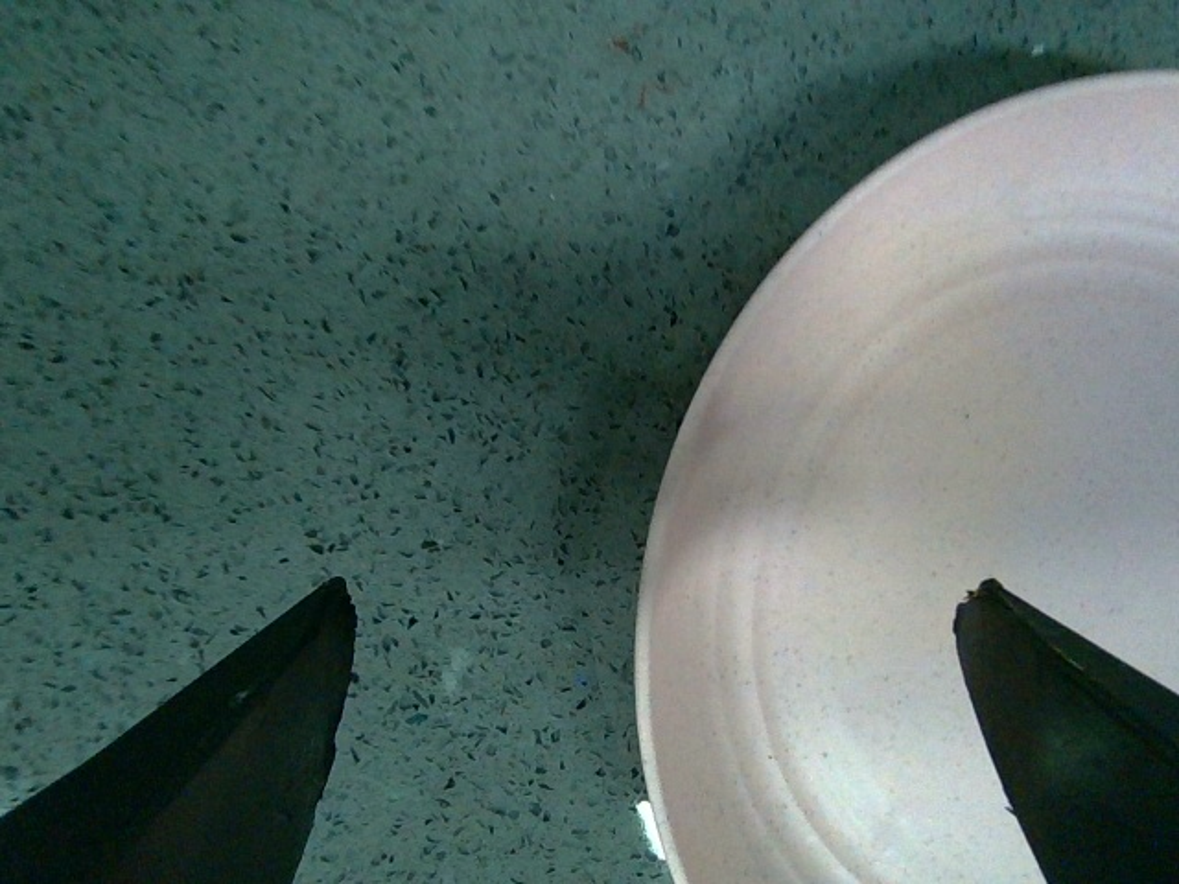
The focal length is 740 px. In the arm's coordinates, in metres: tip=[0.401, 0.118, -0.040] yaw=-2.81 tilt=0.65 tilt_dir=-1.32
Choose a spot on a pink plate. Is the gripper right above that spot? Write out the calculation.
Pink plate: at (934, 409)
Spot straight below the gripper: (609, 584)
Error right in the image ≈ 0.073 m
Error up in the image ≈ 0.040 m
Image right, in the arm's axes = (cos(yaw), sin(yaw)) = (cos(-2.81), sin(-2.81)) = (-0.946, -0.326)
Image up, in the arm's axes = (-sin(yaw), cos(yaw)) = (0.326, -0.946)
Move = error right × image right + error up × image up = 0.073 × (-0.946, -0.326) + 0.040 × (0.326, -0.946) = (-0.056, -0.062) m
Goal = tip + move = (0.401, 0.118) + (-0.056, -0.062) = (0.345, 0.056) m
Length of the move = √((-0.056)² + (-0.062)²) = 0.084 m
Lined up (within 0.02 m)? 0.084 ≥ 0.02, so no
